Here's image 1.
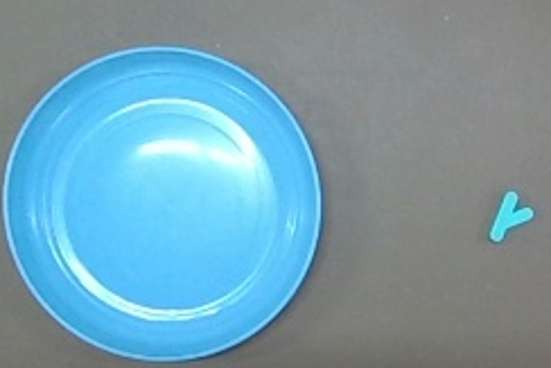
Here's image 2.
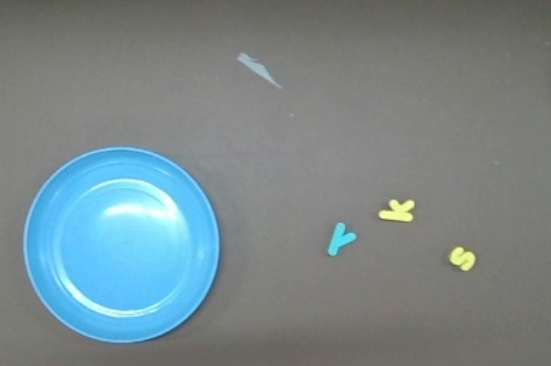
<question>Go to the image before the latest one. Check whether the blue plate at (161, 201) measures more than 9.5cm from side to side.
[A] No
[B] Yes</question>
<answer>B</answer>
